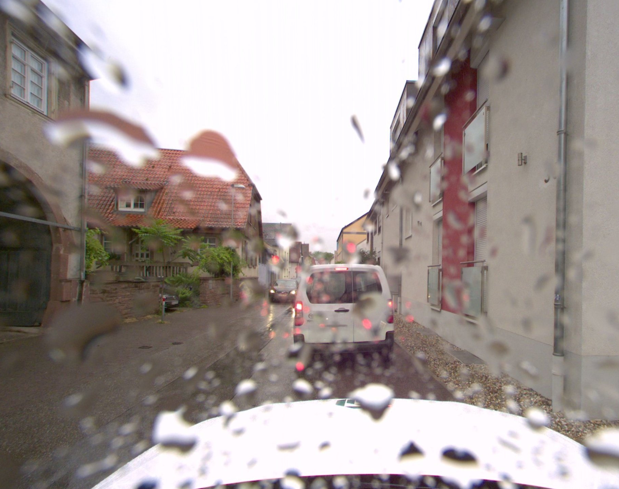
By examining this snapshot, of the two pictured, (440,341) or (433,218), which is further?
(433,218)

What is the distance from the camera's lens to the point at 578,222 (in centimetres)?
333

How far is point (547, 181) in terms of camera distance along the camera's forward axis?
393 cm

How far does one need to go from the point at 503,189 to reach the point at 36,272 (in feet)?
35.7

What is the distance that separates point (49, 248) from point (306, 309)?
7525 millimetres

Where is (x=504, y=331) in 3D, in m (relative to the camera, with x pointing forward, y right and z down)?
(4.80, 3.14, 1.38)

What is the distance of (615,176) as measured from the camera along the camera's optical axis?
329 cm

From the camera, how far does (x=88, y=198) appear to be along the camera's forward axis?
10321mm

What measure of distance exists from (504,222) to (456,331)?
9.65 ft

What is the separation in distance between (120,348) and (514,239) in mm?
7738

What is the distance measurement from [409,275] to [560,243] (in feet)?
28.2

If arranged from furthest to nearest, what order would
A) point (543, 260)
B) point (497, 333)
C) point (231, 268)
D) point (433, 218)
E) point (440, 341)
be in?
point (231, 268)
point (433, 218)
point (440, 341)
point (497, 333)
point (543, 260)

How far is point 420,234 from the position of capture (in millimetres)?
10379

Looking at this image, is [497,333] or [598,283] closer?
[598,283]

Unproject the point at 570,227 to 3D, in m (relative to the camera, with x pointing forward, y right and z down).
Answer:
(3.45, 3.03, -0.20)

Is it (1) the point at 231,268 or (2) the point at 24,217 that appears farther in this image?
(1) the point at 231,268

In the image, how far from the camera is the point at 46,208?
29.7ft

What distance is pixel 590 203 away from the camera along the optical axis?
3.32 metres

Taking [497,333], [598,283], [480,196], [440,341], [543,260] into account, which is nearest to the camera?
[598,283]

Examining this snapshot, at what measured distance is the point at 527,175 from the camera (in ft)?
14.5

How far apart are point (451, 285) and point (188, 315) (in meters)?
9.86

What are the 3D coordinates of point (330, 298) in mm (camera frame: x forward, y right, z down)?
(5552, 393, 907)

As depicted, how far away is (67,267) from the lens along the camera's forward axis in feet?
31.0
